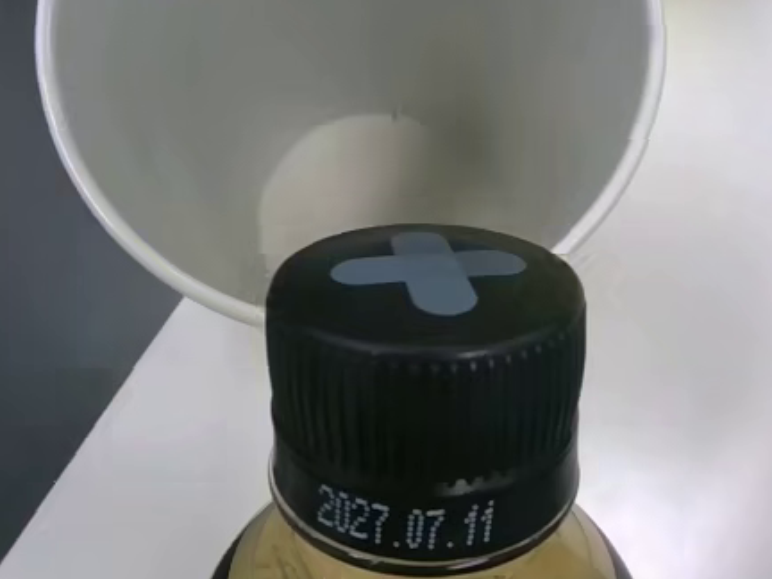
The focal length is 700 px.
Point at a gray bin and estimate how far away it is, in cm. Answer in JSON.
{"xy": [356, 29], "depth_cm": 38.8}
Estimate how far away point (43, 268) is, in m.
0.457
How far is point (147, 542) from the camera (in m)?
0.435
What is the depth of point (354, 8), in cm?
37.0
